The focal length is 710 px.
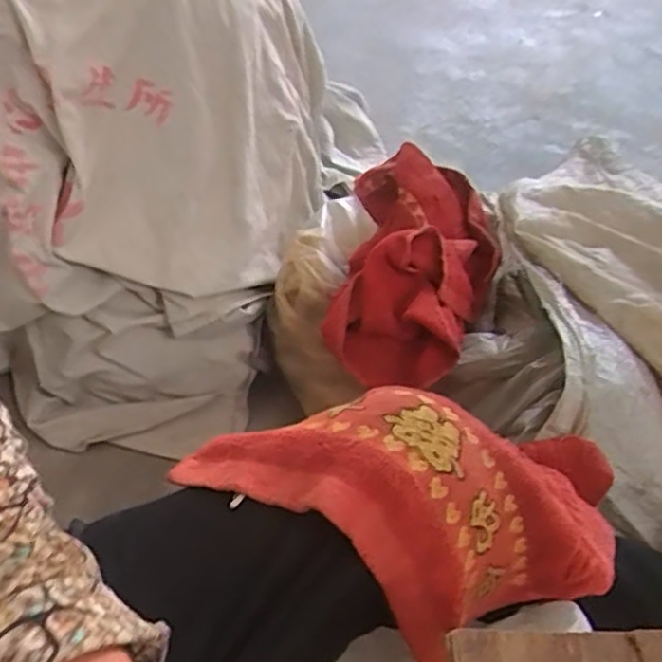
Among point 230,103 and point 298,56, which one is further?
point 298,56

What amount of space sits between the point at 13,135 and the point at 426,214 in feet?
1.41

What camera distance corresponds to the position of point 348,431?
1.325 feet

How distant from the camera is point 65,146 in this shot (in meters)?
0.66

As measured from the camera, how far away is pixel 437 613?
39.1cm

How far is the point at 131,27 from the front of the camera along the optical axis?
68.1cm

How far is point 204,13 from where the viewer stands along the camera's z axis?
713 millimetres

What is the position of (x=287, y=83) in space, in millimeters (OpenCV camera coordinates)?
(-52, -299, 854)

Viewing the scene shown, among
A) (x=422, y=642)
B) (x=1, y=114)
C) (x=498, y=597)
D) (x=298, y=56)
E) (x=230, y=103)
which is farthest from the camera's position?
(x=298, y=56)

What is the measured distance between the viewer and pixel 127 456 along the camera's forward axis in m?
0.79

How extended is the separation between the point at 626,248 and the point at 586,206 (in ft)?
0.22

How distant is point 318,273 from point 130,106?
25.1 centimetres

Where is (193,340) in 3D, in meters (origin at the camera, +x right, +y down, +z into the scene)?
(-0.159, 0.010, 0.811)

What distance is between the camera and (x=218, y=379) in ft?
2.71

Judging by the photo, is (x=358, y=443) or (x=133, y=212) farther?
(x=133, y=212)

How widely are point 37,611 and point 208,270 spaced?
0.54 m

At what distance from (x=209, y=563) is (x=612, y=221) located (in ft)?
1.93

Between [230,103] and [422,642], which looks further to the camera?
[230,103]

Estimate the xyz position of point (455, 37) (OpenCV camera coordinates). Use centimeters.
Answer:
(35.5, -83.5, 200.9)

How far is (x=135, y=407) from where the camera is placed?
817mm

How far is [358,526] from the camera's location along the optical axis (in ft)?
1.21

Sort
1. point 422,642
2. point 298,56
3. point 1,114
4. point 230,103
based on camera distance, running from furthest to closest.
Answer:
point 298,56 > point 230,103 > point 1,114 > point 422,642

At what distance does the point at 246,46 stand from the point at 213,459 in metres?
0.51
